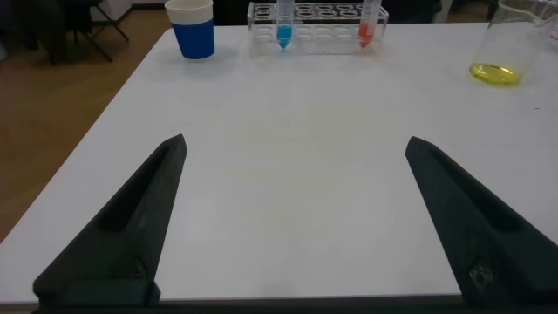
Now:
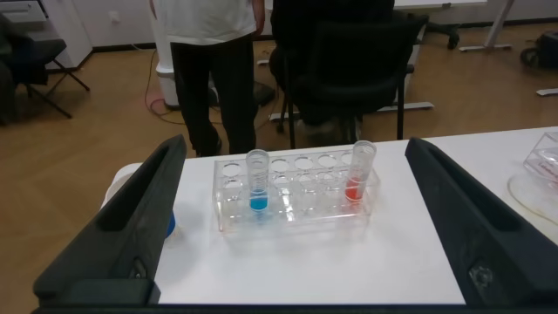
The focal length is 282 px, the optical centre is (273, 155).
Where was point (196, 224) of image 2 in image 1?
[232, 54]
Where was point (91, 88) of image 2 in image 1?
[130, 38]
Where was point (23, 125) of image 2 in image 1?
[70, 65]
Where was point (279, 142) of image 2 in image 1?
hidden
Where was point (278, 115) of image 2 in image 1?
hidden
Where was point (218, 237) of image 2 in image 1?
[249, 61]
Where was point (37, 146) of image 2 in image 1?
[83, 82]
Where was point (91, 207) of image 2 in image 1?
hidden
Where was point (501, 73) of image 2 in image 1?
hidden
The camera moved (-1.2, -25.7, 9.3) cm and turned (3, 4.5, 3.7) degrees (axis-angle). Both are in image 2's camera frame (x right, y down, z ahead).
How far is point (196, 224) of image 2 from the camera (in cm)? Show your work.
Match in image 1: (232, 54)
Lens distortion: small
Without the rotation = (232, 54) rotated by (-3, -4.5, -3.7) degrees = (204, 72)
Parallax in y = 72 - 224 = -152 px
Pixels from centre = 72 - 155 = -83 px
Depth = (focal length × move down - pixels from centre × move ahead) / parallax = (282 × (-25.7) - (-83) × 9.3) / (-152) = (-7247.4 - (-771.9)) / (-152) = -6475.5 / (-152) = 42.6 cm
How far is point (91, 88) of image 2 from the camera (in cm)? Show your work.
Match in image 1: (130, 38)
Lens distortion: small
Without the rotation = (130, 38) rotated by (-3, -4.5, -3.7) degrees = (97, 60)
Parallax in y = 60 - 88 = -28 px
Pixels from centre = 60 - 155 = -95 px
Depth = (focal length × move down - pixels from centre × move ahead) / parallax = (282 × (-25.7) - (-95) × 9.3) / (-28) = (-7247.4 - (-883.5)) / (-28) = -6363.9 / (-28) = 227.3 cm
